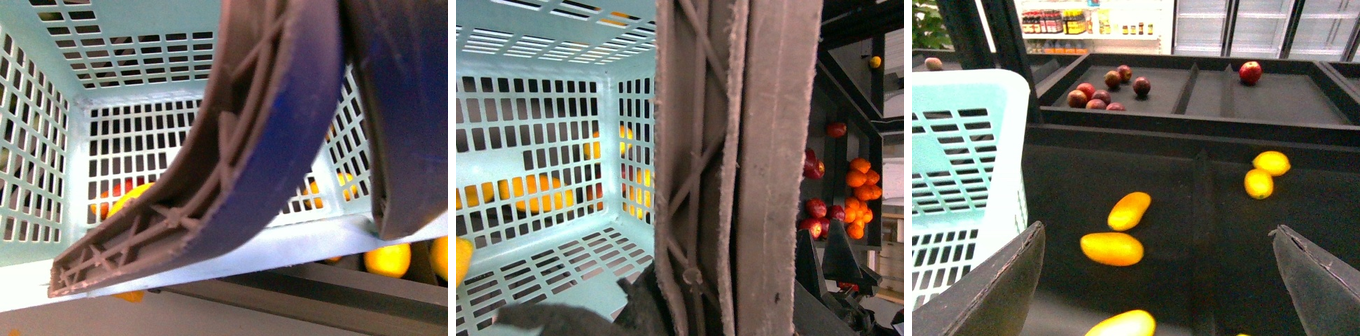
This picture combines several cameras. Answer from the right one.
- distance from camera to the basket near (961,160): 327 mm
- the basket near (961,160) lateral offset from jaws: 216 mm left
